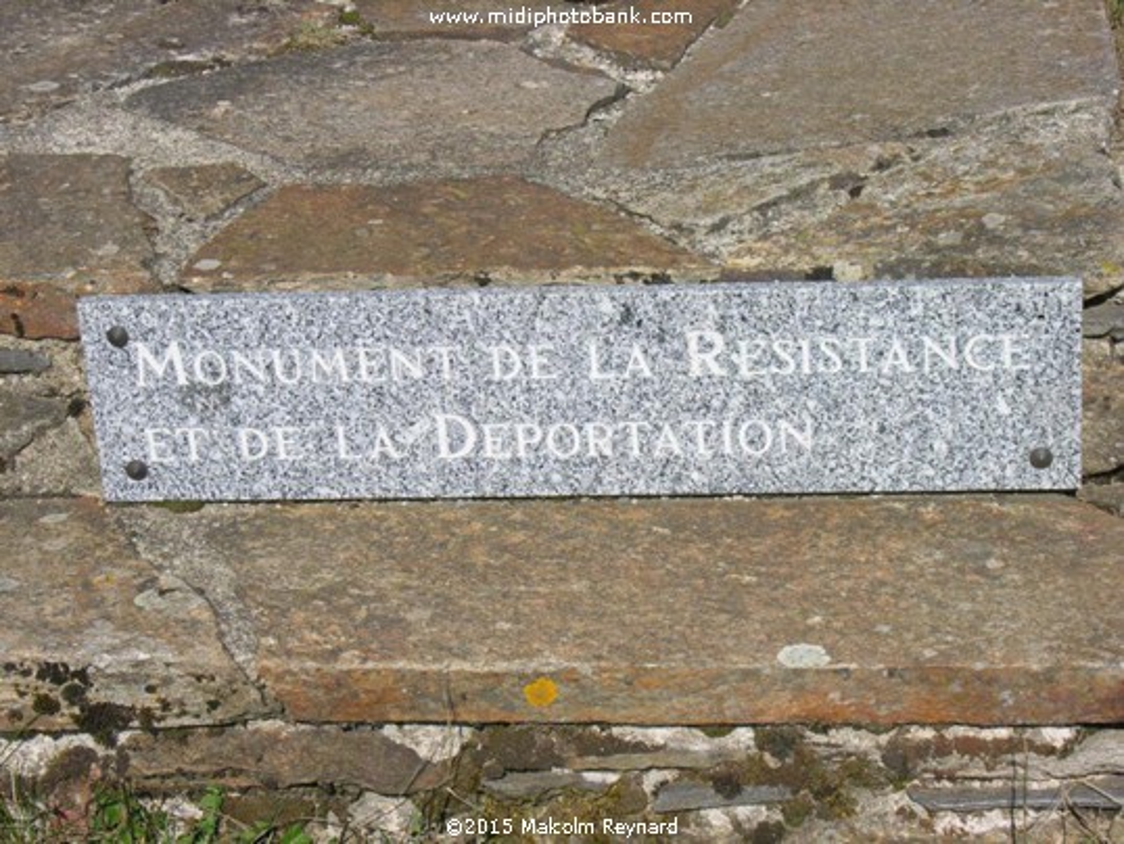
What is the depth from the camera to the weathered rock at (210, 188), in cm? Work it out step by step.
Edges: (146, 187), (261, 179)
True size across the view: about 11.6 cm
Size in the image = sqrt((261 - 146)^2 + (187 - 179)^2) = 115 px
Focal length: about 2500 px
Distance = focal length * true size / size in the image = 2500 * 11.6 / 115 = 252.2 cm
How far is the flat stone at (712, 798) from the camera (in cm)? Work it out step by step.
Edges: (654, 799), (789, 790)
True size across the view: about 11.6 cm
Size in the image = sqrt((789 - 654)^2 + (799 - 790)^2) = 135 px
Distance = focal length * true size / size in the image = 2500 * 11.6 / 135 = 214.8 cm
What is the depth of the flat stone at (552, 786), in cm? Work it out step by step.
Edges: (483, 788), (619, 779)
True size across the view: about 11.7 cm
Size in the image = sqrt((619 - 483)^2 + (788 - 779)^2) = 136 px
Distance = focal length * true size / size in the image = 2500 * 11.7 / 136 = 215.1 cm
